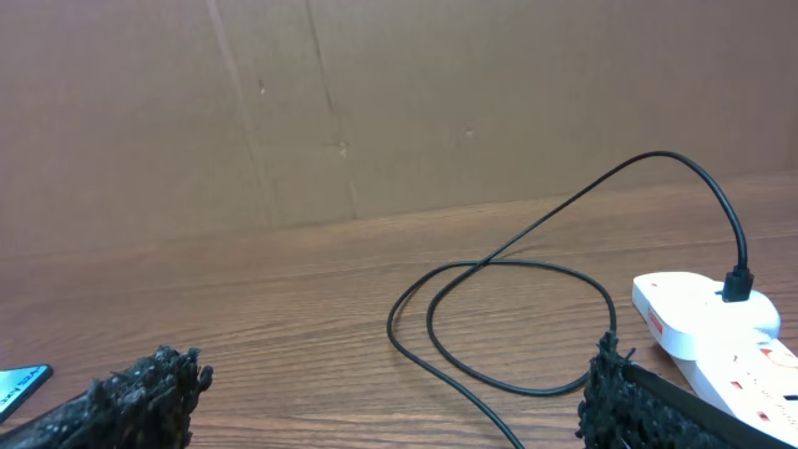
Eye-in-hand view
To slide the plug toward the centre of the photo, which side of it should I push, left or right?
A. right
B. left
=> A
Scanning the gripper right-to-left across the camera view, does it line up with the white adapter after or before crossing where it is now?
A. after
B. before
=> B
